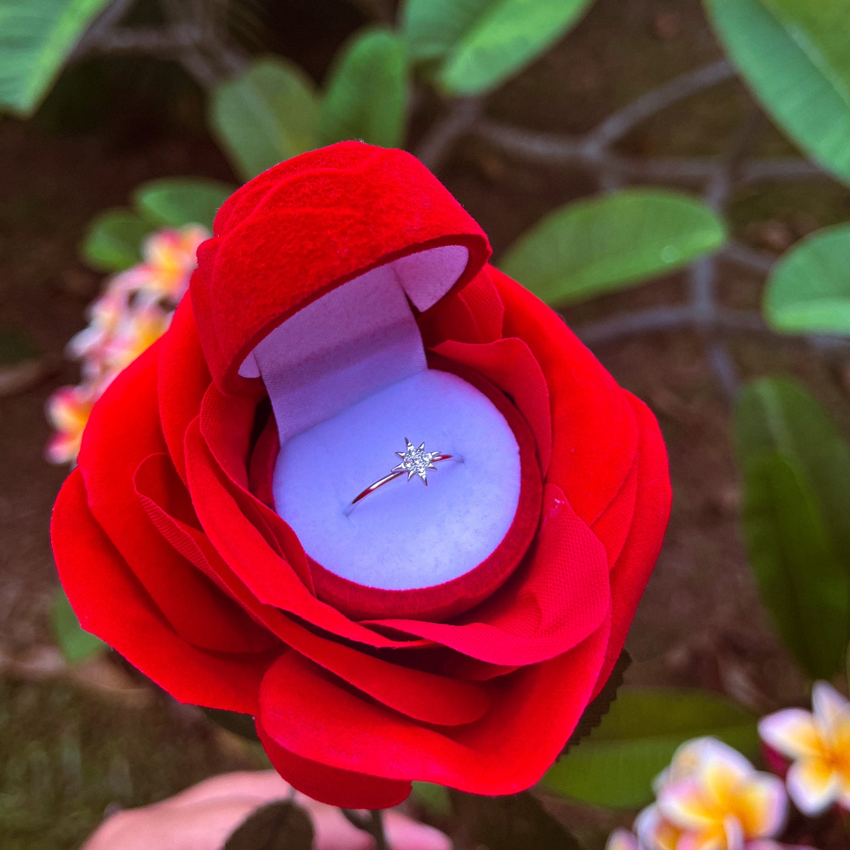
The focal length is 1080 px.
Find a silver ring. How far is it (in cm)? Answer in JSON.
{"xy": [406, 467], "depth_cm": 17.6}
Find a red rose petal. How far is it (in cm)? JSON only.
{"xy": [313, 646], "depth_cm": 14.7}
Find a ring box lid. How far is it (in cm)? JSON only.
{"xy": [323, 244], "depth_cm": 14.5}
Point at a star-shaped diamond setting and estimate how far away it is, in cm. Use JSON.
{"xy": [416, 462], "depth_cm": 17.6}
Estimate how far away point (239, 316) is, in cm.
14.8
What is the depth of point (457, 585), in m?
0.16
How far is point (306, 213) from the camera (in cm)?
14.7
